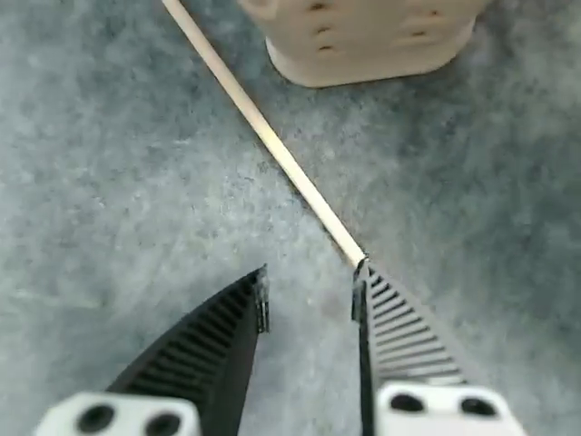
**Depth to the loose chopstick at x=273, y=146, please. [cm]**
Around 15.9 cm

**So how far away from us is the surface at x=448, y=53 in this picture, in cm?**
Around 13.8 cm

**What is the distance between the camera and the surface at x=44, y=88, in cm?**
Around 17.5 cm

**Estimate the distance between the camera and the surface at x=566, y=345. [cm]**
Around 14.5 cm

**In the actual world, the loose chopstick at x=273, y=146 is how far from the surface at x=142, y=236, in cm?**
Around 6.8 cm

**From the viewpoint of this shot, is the surface at x=448, y=283 under 26 cm away? (yes/no)**
Yes

